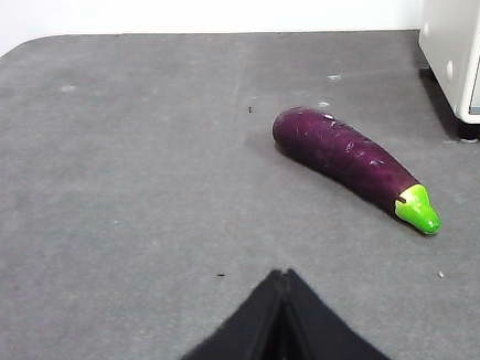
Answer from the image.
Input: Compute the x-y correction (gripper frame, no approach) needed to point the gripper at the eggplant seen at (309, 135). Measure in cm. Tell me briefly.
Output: Move 2.0 cm to the right and 2.9 cm down.
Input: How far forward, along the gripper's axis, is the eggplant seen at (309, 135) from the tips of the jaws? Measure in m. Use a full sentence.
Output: Only counting the approach direction, the eggplant seen at (309, 135) is forward of the fingertip plane by 0.274 m.
